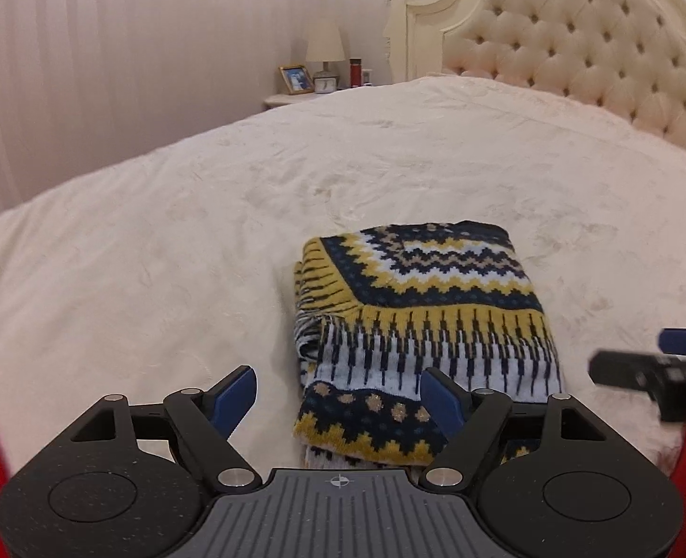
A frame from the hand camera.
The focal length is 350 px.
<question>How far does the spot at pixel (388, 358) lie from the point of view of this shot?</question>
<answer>Around 226 millimetres.</answer>
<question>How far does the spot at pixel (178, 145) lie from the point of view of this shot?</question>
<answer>Around 685 millimetres.</answer>
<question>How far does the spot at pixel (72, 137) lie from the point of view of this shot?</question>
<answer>Around 924 millimetres.</answer>
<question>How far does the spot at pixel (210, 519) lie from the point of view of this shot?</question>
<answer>Around 47 millimetres.</answer>
